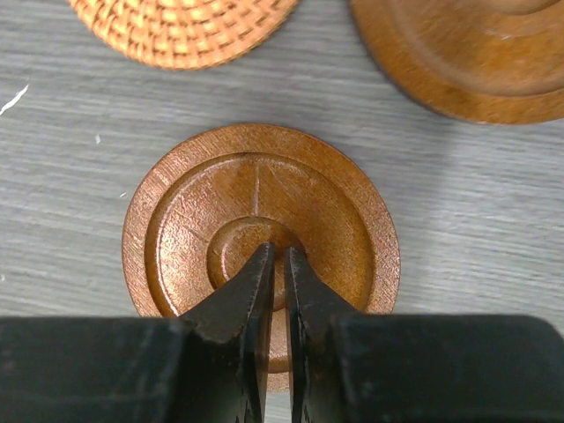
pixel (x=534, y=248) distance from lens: 0.14 metres
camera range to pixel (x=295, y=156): 0.14 metres
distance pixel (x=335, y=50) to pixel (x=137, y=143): 0.09 metres
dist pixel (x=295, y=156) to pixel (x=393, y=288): 0.06 metres
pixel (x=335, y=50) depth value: 0.14 metres
